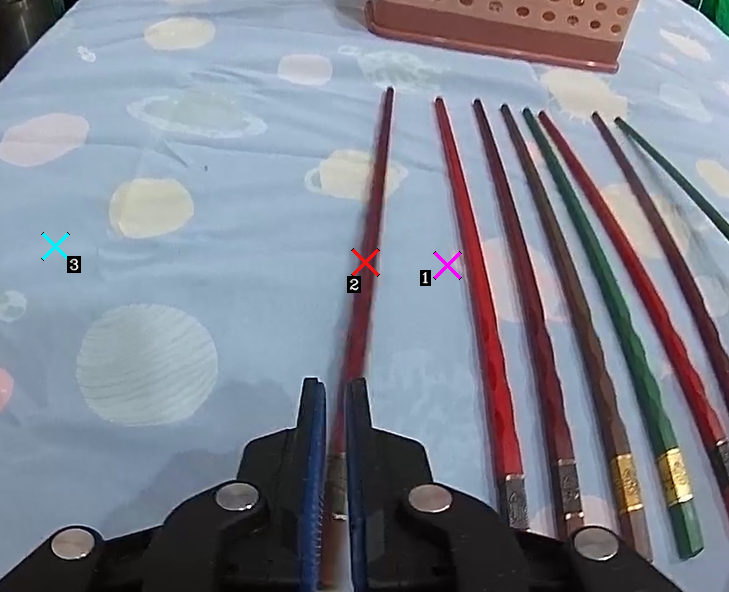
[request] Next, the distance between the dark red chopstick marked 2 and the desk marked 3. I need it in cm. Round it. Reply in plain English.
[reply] My estimate is 12 cm.
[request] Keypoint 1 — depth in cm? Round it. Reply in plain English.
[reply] About 21 cm.
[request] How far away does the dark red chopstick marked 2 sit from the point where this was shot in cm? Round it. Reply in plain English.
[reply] I'd say 20 cm.
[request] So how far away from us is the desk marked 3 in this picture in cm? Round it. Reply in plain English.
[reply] Estimated at 18 cm.
